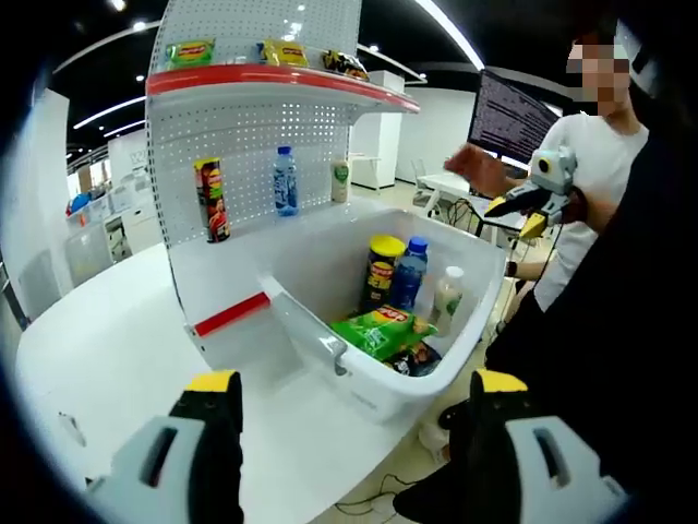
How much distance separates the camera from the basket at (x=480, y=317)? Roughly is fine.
Roughly 26 cm.
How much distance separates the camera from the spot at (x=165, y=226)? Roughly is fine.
Roughly 45 cm.
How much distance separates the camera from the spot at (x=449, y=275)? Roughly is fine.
Roughly 44 cm.
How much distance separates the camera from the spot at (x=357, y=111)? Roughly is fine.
Roughly 71 cm.
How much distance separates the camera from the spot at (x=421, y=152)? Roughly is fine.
Roughly 447 cm.
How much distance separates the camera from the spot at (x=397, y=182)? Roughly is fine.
Roughly 514 cm.
